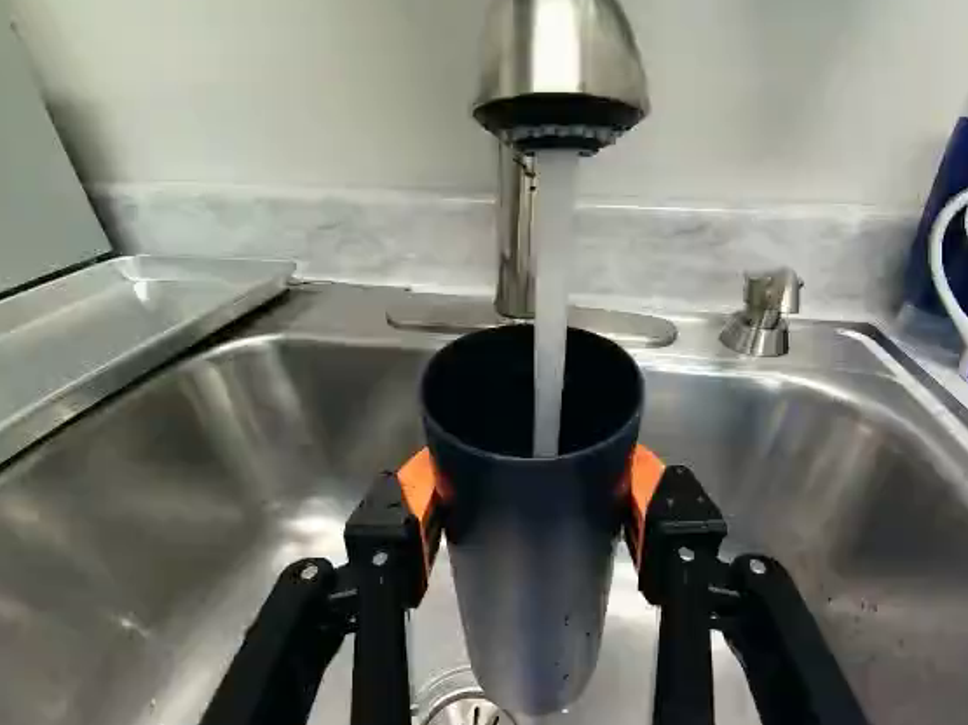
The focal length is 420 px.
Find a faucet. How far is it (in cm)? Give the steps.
Location: (754, 330)
Edge pixels: (751, 354), (773, 270)
Apparent size = √((773 − 751)² + (354 − 270)²) = 87 px
True size ≈ 6.7 cm
Depth = focal length × true size / apparent size = 420 × 6.7 / 87 = 32.3 cm
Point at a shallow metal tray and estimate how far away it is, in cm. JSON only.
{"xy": [56, 347], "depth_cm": 36.3}
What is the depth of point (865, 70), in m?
0.329
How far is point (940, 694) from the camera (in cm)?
21.7
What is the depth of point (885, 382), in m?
0.304
